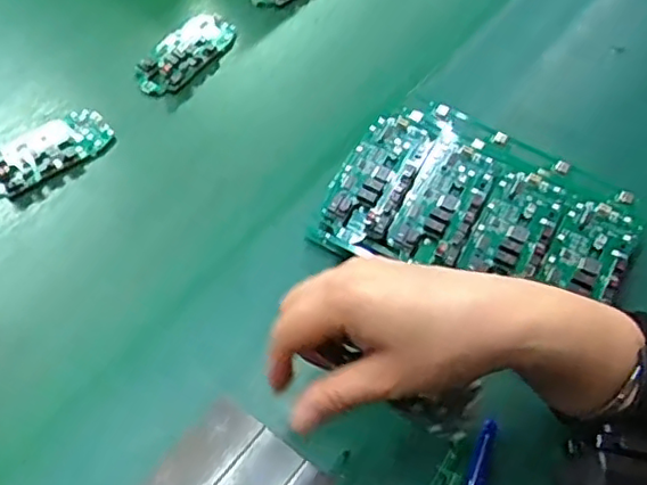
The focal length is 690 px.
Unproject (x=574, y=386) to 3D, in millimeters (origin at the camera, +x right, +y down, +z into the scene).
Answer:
(119, 68, 319)

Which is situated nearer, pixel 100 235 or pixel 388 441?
pixel 388 441

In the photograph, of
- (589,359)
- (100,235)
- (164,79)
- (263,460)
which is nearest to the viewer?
(589,359)

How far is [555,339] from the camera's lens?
307mm

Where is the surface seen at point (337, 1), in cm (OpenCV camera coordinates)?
(1.3, -21.7, 62.7)

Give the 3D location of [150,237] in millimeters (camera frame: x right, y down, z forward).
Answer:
(-118, -3, 478)

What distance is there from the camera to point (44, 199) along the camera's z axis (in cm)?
50.7

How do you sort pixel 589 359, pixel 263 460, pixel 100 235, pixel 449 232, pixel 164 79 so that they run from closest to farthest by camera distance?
pixel 589 359, pixel 263 460, pixel 449 232, pixel 100 235, pixel 164 79

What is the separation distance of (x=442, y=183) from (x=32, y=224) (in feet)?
0.936

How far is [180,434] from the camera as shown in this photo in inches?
15.67

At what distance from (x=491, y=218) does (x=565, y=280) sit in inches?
2.41

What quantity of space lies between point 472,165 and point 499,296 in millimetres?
162

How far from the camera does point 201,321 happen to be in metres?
0.439

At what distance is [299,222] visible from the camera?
1.540ft

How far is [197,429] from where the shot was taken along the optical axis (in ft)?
1.275

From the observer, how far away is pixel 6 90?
1.832 feet

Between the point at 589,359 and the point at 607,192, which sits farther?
the point at 607,192

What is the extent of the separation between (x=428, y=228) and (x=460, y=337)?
0.143m

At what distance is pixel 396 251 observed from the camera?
0.439 m

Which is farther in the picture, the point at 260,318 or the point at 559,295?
the point at 260,318

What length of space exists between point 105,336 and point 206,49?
270mm

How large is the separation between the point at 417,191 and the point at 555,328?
0.553 ft

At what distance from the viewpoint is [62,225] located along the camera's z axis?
48.8 cm
